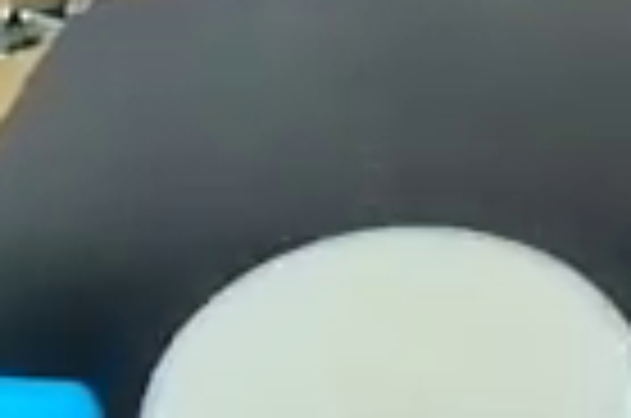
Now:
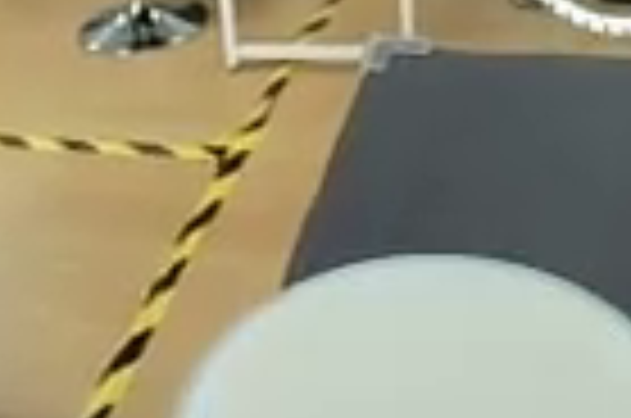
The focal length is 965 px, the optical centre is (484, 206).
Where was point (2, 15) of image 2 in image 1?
out of view
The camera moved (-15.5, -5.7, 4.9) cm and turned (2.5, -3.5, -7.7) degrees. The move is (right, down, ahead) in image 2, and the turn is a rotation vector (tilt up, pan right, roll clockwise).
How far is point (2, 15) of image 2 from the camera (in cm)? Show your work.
Match in image 1: out of view, so can't triangulate
Estimated depth ≈ 243.3 cm
